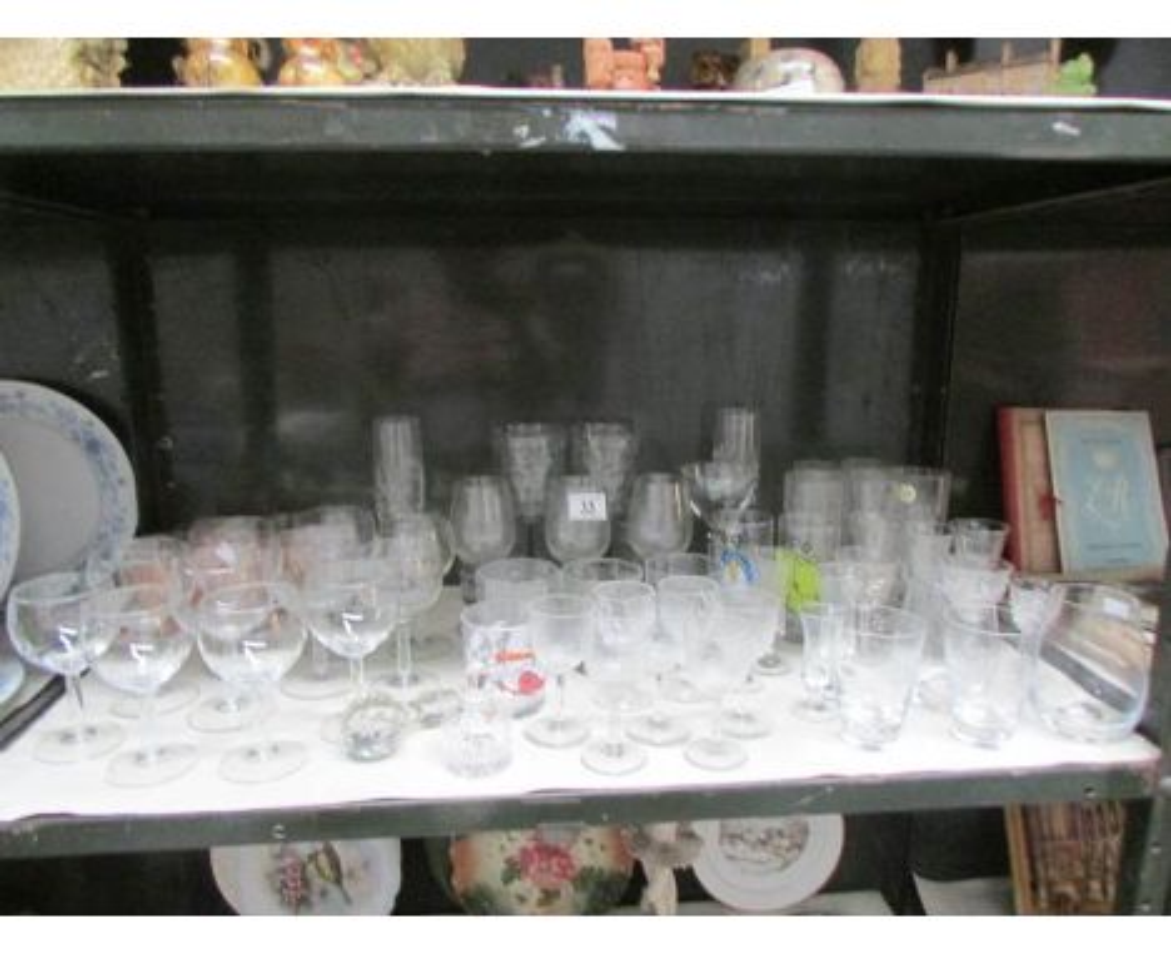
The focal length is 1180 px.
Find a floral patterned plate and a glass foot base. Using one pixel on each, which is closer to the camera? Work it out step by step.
Floral patterned plate: at (536, 869), depth: about 126.9 cm
Glass foot base: at (151, 764), depth: about 90.5 cm
Depths: 90.5 < 126.9
Closer: glass foot base
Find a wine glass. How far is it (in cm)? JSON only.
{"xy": [143, 671], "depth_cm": 93.5}
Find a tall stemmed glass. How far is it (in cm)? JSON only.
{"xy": [253, 664], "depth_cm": 94.5}
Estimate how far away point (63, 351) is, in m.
1.171
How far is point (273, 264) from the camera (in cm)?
117.6
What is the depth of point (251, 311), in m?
1.185
